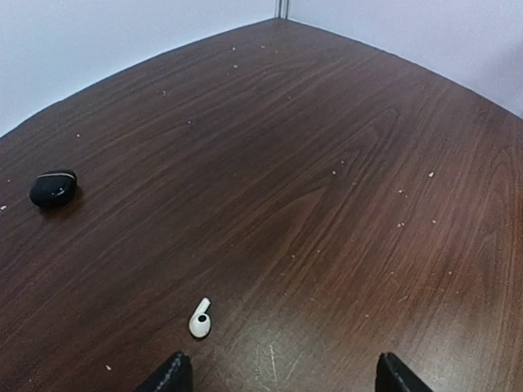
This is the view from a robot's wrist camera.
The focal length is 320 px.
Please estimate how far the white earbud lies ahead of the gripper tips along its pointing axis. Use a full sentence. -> Along the tool axis, the white earbud sits beyond the tool tip by 10 cm.
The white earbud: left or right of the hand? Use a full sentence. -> To center on the white earbud, the arm must translate left.
